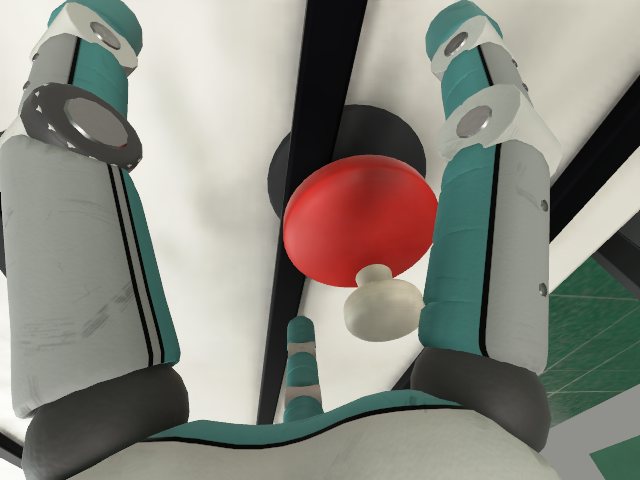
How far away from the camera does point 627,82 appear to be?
160 mm

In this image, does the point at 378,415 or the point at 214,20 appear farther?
the point at 214,20

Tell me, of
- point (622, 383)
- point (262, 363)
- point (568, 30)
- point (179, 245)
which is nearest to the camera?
point (568, 30)

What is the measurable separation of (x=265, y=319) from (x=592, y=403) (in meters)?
4.797

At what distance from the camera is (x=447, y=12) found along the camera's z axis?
0.290ft

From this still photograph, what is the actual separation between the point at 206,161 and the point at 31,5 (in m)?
0.087

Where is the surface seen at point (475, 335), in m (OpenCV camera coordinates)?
(0.022, 0.014, 0.042)

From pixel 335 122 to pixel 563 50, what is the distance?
119 mm

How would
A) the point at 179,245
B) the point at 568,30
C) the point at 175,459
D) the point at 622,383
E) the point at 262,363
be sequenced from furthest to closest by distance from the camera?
the point at 622,383
the point at 262,363
the point at 179,245
the point at 568,30
the point at 175,459

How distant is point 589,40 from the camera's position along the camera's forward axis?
0.476ft

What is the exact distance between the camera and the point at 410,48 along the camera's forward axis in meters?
0.141

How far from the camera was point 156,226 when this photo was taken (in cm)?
19.6

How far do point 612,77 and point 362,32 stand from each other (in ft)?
0.456

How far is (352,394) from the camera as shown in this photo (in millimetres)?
413

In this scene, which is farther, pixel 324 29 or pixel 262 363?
pixel 262 363

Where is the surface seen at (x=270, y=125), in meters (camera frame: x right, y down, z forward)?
(-0.027, -0.062, 0.159)

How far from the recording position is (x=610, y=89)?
0.531ft

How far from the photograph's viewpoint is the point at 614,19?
14.0 centimetres

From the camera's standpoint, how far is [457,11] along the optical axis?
0.279ft

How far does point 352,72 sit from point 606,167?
166 millimetres

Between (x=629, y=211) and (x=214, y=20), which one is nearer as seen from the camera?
(x=214, y=20)

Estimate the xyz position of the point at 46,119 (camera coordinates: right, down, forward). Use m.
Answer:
(-0.043, -0.019, 0.047)

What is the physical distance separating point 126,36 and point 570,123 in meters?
0.220
